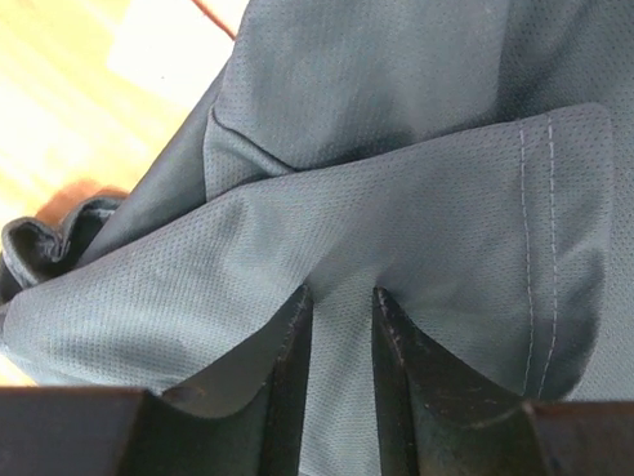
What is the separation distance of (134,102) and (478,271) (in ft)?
0.35

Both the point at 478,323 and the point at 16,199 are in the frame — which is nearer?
the point at 478,323

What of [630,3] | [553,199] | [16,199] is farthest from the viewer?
[16,199]

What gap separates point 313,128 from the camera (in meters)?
0.13

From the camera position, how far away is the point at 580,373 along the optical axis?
0.479ft

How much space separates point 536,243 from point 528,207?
1.1 centimetres

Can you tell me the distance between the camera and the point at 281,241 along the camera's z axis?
140mm

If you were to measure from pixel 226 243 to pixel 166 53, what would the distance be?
0.05 meters

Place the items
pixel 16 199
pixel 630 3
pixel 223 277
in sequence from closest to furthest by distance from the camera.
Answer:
pixel 630 3
pixel 223 277
pixel 16 199

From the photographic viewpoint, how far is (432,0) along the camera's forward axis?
0.360 feet

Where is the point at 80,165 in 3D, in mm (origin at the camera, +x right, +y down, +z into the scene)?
(-71, -22, 155)

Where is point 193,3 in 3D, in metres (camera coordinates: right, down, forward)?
(-0.029, -0.056, 0.121)

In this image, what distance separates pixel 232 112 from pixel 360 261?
0.05m

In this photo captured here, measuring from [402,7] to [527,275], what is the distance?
0.254 ft

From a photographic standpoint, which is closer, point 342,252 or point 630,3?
point 630,3

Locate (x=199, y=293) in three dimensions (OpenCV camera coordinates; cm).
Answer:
(-3.4, 1.6, 14.7)

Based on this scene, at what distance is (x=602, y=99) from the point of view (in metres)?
0.11

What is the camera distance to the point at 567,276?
0.13 m

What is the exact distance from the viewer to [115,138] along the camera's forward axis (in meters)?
0.15

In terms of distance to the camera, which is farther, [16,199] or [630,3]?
[16,199]

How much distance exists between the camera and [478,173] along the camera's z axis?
12.6 cm

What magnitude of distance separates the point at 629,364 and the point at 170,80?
0.507ft

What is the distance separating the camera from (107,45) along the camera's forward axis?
0.13 m
